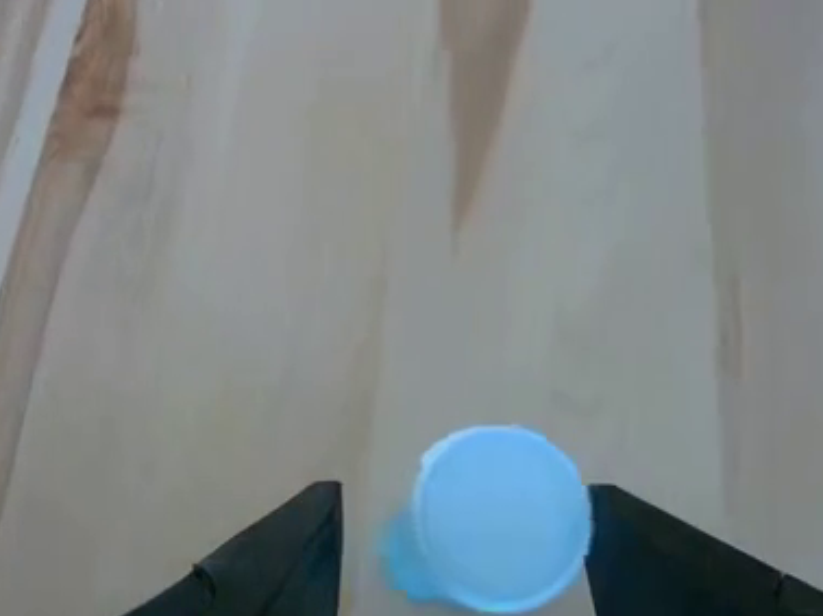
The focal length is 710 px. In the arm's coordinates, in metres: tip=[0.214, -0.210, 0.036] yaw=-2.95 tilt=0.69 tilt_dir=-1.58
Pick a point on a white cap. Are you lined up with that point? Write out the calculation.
White cap: pixel (501, 501)
Going straight down, the gripper lands at: (477, 518)
Gap right in the picture ≈ 0.001 m
Gap up in the picture ≈ 0.001 m
Picture right, in the arm's axes = (cos(yaw), sin(yaw)) = (cos(-2.95), sin(-2.95)) = (-0.982, -0.190)
Picture up, in the arm's axes = (-sin(yaw), cos(yaw)) = (0.190, -0.982)
Move = gap right * picture right + gap up * picture up = 0.001 * (-0.982, -0.190) + 0.001 * (0.190, -0.982) = (-0.001, -0.001) m
Target = tip + move = (0.214, -0.210) + (-0.001, -0.001) = (0.213, -0.211) m
Length of the move = sqrt((-0.001)^2 + (-0.001)^2) = 0.001 m
Lined up (within 0.02 m)? 0.001 < 0.02, so yes
